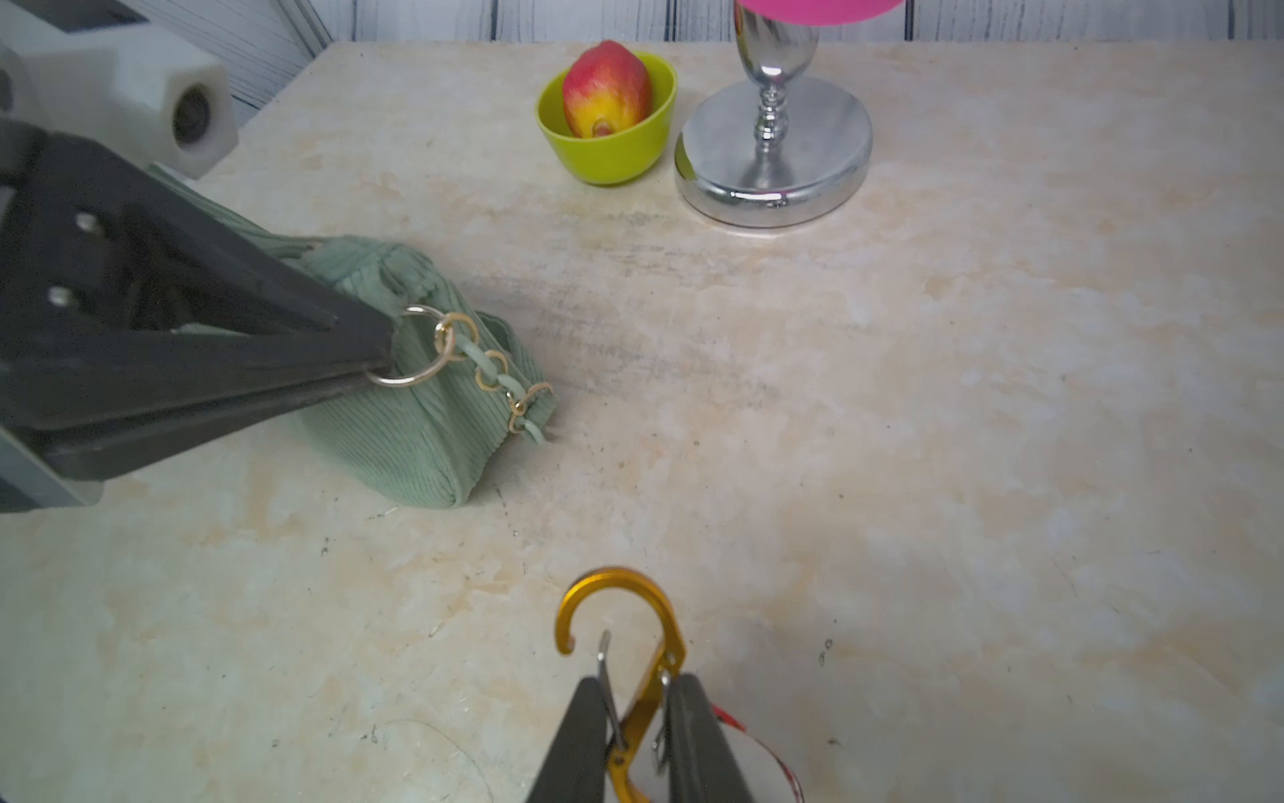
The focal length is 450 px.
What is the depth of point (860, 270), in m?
0.291
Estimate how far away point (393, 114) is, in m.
0.466
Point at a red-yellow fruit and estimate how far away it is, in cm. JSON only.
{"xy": [608, 81], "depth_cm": 32.2}
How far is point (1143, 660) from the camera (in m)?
0.182
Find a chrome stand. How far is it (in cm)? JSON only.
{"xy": [756, 176], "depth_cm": 31.5}
